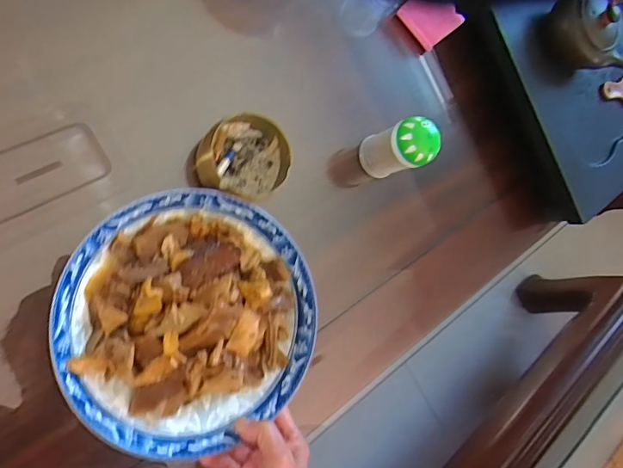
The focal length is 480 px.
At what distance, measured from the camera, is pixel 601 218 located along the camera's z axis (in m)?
1.358

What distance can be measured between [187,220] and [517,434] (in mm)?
783

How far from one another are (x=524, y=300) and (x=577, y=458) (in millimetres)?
603

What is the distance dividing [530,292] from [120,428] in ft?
4.047

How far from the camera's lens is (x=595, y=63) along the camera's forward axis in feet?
1.943

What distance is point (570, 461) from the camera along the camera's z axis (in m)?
0.780

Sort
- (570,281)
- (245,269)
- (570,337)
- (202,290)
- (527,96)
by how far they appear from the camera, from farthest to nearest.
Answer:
(570,281) > (570,337) > (527,96) > (245,269) > (202,290)

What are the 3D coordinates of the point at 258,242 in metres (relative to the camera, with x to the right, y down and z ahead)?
(-0.048, 0.007, 0.438)

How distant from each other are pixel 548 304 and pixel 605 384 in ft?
1.305

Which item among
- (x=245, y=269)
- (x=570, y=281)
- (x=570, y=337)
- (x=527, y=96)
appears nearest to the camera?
(x=245, y=269)

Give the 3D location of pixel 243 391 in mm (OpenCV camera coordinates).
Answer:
(-61, 140, 425)

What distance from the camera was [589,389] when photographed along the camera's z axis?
908mm

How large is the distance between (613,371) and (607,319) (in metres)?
0.172

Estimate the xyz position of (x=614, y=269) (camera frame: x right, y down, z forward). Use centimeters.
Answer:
(85.5, 10.1, 134.8)

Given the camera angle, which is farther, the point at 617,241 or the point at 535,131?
the point at 617,241

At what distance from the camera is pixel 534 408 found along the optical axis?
3.050 feet

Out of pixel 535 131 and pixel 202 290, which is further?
pixel 535 131

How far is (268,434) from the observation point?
383mm

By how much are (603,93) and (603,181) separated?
125mm

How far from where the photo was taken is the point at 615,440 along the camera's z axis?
0.824 m

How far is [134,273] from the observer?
0.379 metres

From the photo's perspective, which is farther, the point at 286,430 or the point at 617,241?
the point at 617,241

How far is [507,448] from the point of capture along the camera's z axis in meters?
0.872
